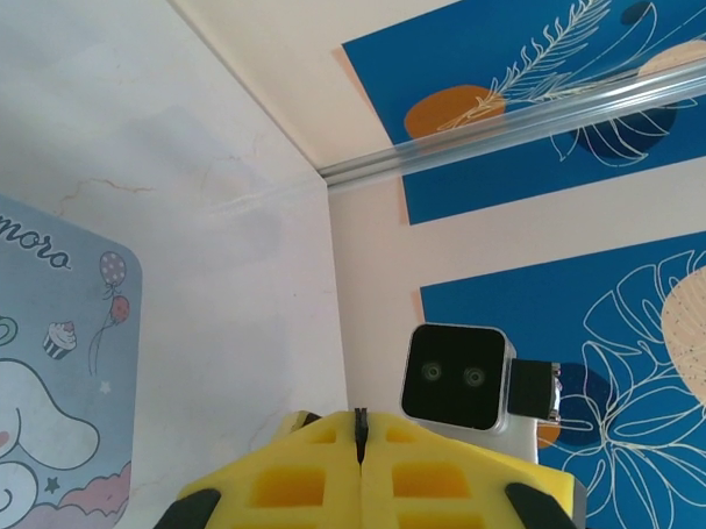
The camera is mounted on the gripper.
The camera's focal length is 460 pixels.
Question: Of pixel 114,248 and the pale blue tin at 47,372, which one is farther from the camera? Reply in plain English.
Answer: That would be pixel 114,248.

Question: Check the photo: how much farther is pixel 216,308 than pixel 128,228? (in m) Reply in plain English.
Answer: About 0.083 m.

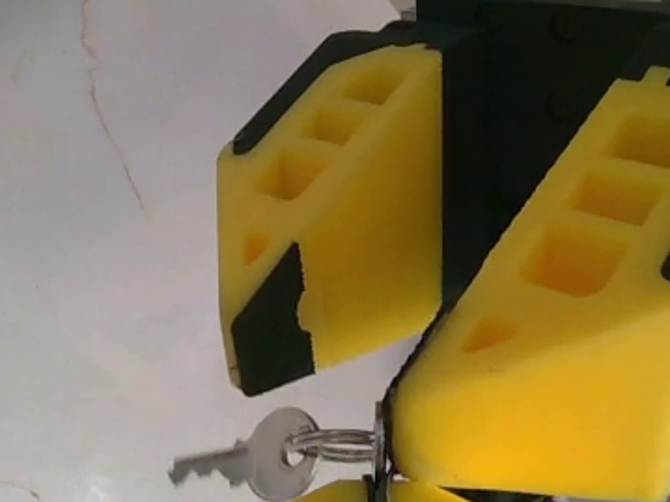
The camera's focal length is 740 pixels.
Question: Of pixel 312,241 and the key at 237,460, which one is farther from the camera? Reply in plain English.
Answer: That would be the key at 237,460.

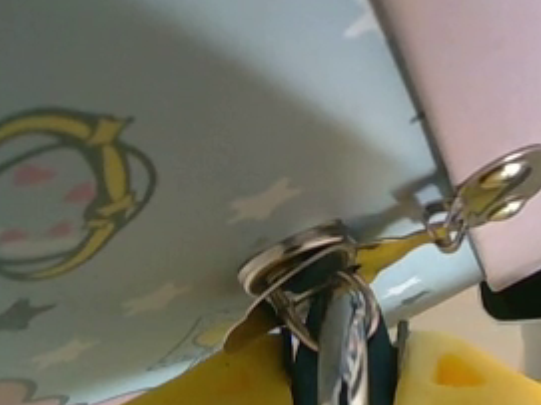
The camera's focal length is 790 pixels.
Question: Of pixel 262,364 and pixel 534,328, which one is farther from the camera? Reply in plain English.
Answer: That would be pixel 534,328.

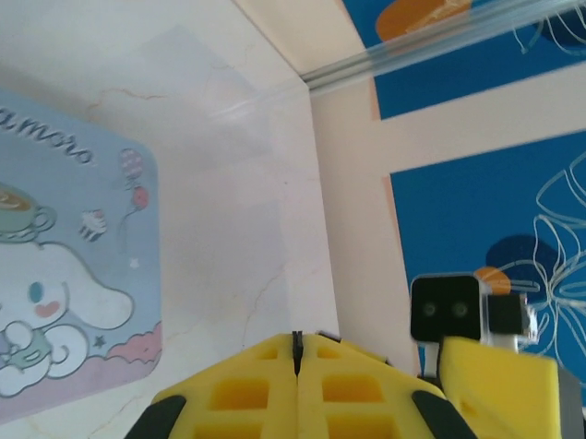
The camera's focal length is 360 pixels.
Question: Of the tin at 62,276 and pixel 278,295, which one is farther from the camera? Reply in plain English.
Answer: That would be pixel 278,295.

